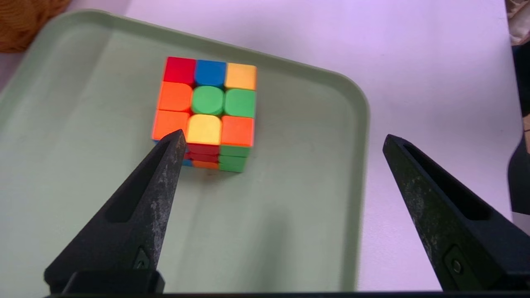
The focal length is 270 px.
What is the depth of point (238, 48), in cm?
22.7
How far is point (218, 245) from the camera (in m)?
0.184
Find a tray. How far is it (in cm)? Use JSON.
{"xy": [263, 227], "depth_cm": 19.3}
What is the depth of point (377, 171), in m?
0.221
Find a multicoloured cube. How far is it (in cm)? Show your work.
Location: (207, 96)
Edge pixels: (157, 108), (254, 119)
Apparent span = √((254 − 157)² + (119 − 108)²) = 98 px
True span ≈ 5.5 cm
Depth = focal length × true span / apparent span = 270 × 5.5 / 98 = 15.2 cm
